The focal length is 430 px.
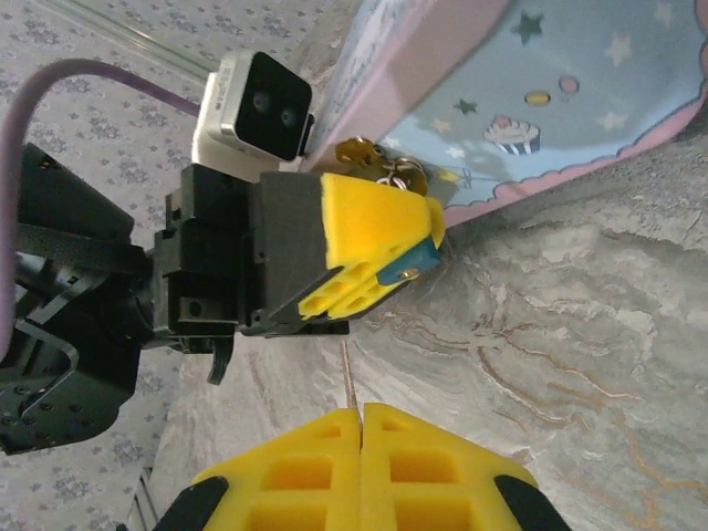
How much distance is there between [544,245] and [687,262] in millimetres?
55

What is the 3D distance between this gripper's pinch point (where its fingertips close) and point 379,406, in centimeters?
0.8

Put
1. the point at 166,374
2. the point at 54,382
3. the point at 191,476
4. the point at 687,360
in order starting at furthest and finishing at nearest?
the point at 166,374, the point at 191,476, the point at 54,382, the point at 687,360

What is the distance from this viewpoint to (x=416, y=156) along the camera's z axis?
0.524 ft

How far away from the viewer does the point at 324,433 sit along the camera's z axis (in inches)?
3.13

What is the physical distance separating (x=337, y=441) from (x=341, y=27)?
549 millimetres

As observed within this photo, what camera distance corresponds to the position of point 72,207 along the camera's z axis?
18.3 cm

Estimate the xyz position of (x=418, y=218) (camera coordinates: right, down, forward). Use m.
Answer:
(0.021, -0.016, 0.144)

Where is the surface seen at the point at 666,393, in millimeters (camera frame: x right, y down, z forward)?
(98, 40, 135)

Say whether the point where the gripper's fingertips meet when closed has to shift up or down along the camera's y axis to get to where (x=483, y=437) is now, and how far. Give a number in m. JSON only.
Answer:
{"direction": "down", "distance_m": 0.039}

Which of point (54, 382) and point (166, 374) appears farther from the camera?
point (166, 374)

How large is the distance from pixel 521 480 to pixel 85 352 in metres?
0.194

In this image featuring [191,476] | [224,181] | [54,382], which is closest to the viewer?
[224,181]

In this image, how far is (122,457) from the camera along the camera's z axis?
691 millimetres

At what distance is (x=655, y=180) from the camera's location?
0.157 metres

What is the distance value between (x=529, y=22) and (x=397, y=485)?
0.109 meters

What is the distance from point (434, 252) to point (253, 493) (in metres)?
0.103

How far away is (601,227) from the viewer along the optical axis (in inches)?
6.65

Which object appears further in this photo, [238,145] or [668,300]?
[238,145]

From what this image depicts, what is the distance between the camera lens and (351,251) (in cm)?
13.8

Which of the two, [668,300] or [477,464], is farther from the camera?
[668,300]

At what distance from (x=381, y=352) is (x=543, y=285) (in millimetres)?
114

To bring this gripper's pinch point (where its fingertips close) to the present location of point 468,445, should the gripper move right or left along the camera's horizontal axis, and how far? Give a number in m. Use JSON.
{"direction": "right", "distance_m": 0.018}

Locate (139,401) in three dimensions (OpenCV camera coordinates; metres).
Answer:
(-0.360, 0.227, 0.714)

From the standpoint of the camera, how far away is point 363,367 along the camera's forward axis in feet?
0.907

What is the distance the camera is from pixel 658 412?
135 mm

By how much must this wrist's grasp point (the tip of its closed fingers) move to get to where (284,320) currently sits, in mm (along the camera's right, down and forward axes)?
(-27, -15, 67)
